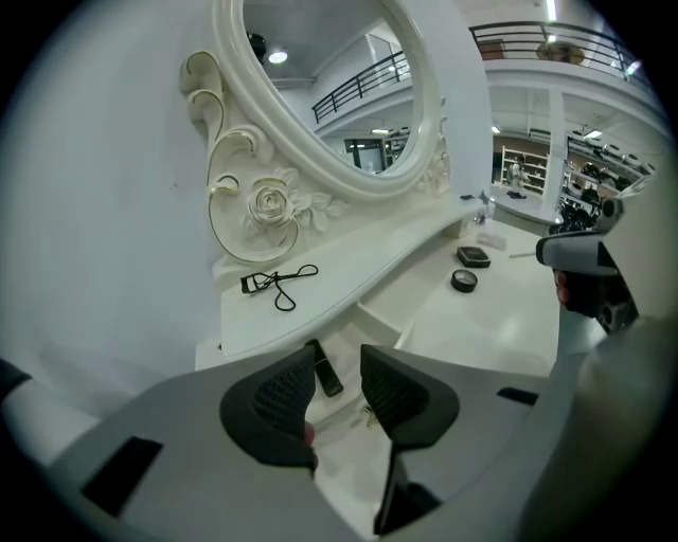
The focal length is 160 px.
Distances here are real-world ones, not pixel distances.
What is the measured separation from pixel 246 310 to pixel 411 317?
0.242 metres

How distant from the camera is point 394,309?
26.1 centimetres

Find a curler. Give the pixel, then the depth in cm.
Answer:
(270, 279), 20.1 cm

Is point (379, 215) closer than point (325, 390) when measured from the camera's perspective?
No

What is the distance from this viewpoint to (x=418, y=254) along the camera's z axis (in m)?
0.378

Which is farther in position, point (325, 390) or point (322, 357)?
point (322, 357)

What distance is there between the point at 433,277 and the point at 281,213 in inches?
12.12

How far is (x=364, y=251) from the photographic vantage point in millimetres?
251

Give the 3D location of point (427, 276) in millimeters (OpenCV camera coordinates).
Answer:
(189, 16, 311)

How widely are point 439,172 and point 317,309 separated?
53.1cm

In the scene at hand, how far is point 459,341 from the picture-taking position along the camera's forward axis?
188mm

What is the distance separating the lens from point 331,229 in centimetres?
28.8

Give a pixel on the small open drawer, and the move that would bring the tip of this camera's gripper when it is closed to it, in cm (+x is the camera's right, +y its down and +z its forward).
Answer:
(373, 320), offset (3.4, 0.6, 7.1)

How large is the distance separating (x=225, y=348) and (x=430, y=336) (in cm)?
26.4

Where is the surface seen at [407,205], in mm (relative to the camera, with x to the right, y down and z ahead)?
(182, -165, 382)

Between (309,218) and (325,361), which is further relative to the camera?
(309,218)

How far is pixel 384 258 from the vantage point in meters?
0.224

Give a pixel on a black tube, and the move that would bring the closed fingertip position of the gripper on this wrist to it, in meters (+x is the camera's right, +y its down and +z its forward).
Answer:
[325, 371], offset (-0.022, 0.074, 0.071)

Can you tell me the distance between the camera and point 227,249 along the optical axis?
0.194 m

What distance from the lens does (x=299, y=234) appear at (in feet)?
0.838

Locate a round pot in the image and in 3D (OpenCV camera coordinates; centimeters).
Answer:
(462,279), at (23.8, 2.0, 26.1)
